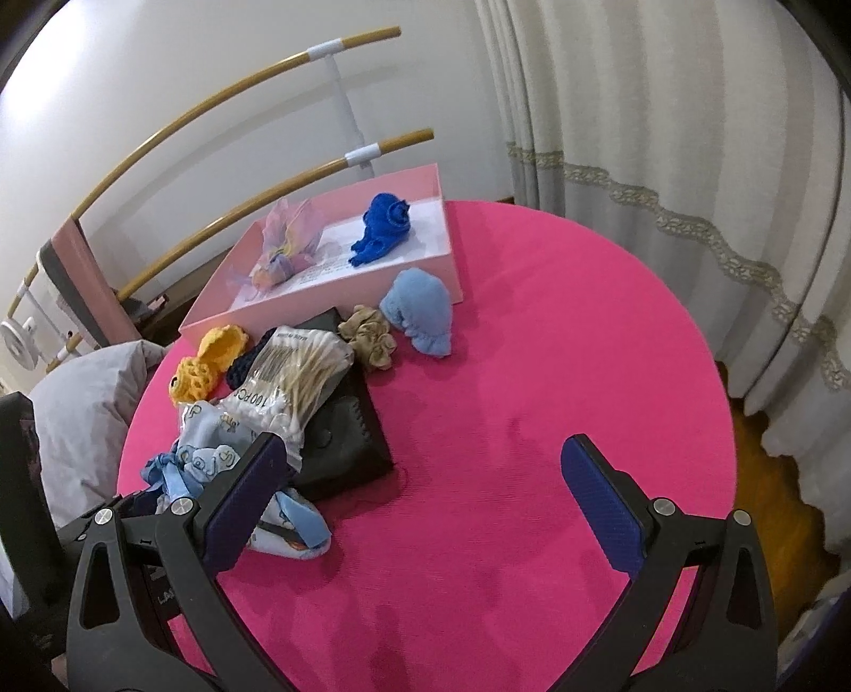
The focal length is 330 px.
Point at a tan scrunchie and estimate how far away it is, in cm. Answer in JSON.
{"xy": [370, 336], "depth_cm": 22.9}
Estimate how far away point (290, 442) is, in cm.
16.1
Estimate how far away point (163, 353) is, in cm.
64.3
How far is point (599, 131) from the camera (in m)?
0.860
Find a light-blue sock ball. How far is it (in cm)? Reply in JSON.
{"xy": [420, 309], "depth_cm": 21.4}
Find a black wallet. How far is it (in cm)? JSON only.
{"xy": [346, 442], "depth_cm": 17.0}
